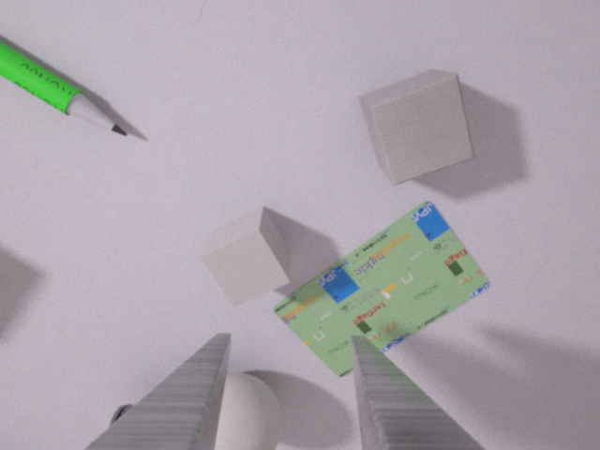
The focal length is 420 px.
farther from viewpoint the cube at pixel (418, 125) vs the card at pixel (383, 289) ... the card
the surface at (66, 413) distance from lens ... 22 cm
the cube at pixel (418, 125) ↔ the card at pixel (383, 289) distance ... 8 cm
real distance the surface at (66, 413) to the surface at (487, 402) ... 22 cm
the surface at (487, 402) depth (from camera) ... 22 cm
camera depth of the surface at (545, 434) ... 23 cm
